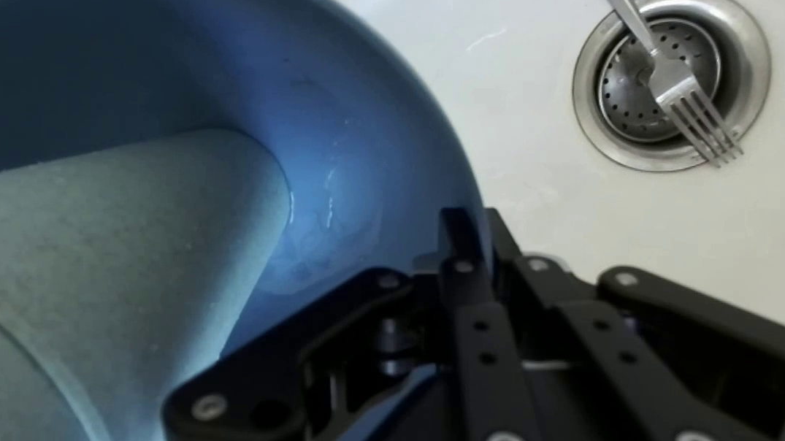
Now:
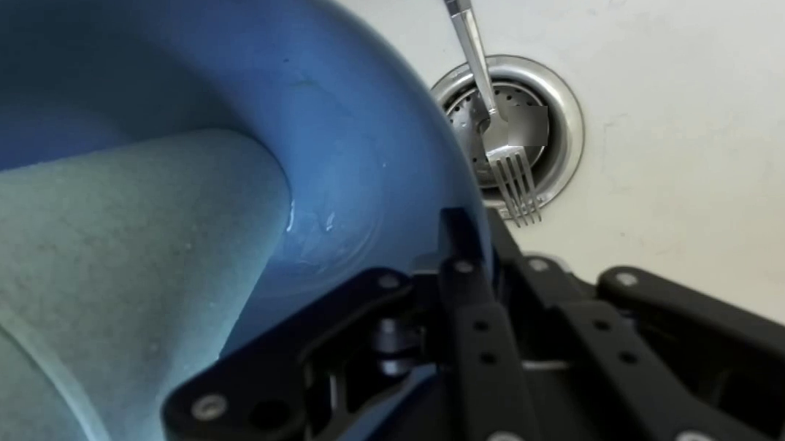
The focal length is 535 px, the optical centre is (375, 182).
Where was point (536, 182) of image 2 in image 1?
[723, 115]
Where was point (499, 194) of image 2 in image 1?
[684, 140]
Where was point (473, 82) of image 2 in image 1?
[625, 29]
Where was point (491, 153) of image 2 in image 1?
[661, 99]
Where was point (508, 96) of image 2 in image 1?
[662, 37]
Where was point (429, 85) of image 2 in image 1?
[578, 46]
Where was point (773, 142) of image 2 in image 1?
out of view
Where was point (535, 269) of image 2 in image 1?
on the gripper
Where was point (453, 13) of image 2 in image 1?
out of view
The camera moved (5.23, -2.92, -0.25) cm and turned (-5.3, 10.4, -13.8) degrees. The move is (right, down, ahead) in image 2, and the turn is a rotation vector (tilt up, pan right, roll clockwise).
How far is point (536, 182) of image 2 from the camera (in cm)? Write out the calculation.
Same point in image 1: (723, 115)
Lens distortion: small
Corrected for the turn = (723, 115) rotated by (5.3, -10.4, 13.8) degrees = (612, 140)
Shift in x = 612 - 536 = 76 px
Pixels from centre = 612 - 375 = 237 px
Depth = (focal length · move right - pixels from centre · move ahead) / shift = (535 · 5.23 - 237 · (-0.25)) / 76 = (2798.05 - (-59.25)) / 76 = 2857.3 / 76 = 37.6 cm
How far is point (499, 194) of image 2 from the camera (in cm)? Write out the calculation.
Same point in image 1: (684, 140)
Lens distortion: small
Corrected for the turn = (684, 140) rotated by (5.3, -10.4, 13.8) degrees = (574, 154)
Shift in x = 574 - 499 = 75 px
Pixels from centre = 574 - 375 = 199 px
Depth = (focal length · move right - pixels from centre · move ahead) / shift = (535 · 5.23 - 199 · (-0.25)) / 75 = (2798.05 - (-49.75)) / 75 = 2847.8 / 75 = 38.0 cm
